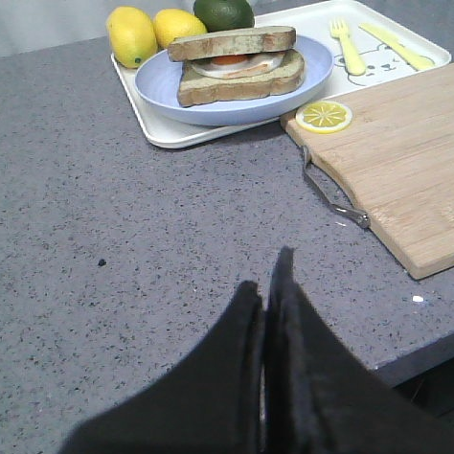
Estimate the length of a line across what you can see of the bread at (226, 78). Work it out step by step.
Physical size: about 13.7 cm
Edges: (179, 84), (303, 70)
Size in the image = sqrt((303 - 179)^2 + (84 - 70)^2) = 125 px
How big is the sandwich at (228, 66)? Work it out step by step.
Physical size: about 14.0 cm
Edges: (182, 73), (302, 55)
Size in the image = sqrt((302 - 182)^2 + (73 - 55)^2) = 121 px
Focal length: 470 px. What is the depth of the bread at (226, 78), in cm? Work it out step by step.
Distance from the camera = focal length * physical size / size in the image = 470 * 13.7 / 125 = 51.5 cm
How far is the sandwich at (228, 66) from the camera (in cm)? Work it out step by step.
Distance from the camera = focal length * physical size / size in the image = 470 * 14.0 / 121 = 54.4 cm
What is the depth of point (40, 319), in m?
0.336
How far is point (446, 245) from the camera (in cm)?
34.3
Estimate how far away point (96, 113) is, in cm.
54.8
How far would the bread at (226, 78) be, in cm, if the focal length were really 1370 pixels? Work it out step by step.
Distance from the camera = focal length * physical size / size in the image = 1370 * 13.7 / 125 = 150.2 cm
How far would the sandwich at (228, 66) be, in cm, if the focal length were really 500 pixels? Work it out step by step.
Distance from the camera = focal length * physical size / size in the image = 500 * 14.0 / 121 = 57.9 cm
